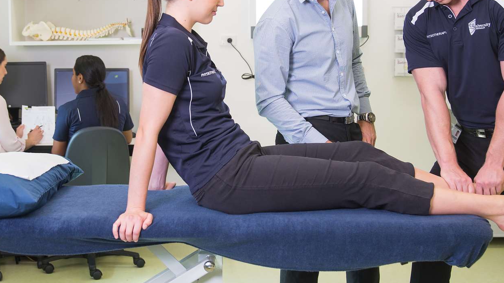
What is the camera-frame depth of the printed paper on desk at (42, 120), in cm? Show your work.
Edge pixels: (39, 106), (39, 145)
Real size parallel to the image plane ≈ 23.9 cm
Size in the image = 145 - 106 = 39 px
Focal length ≈ 520 px
Depth = focal length × real size / size in the image = 520 × 23.9 / 39 = 318.7 cm
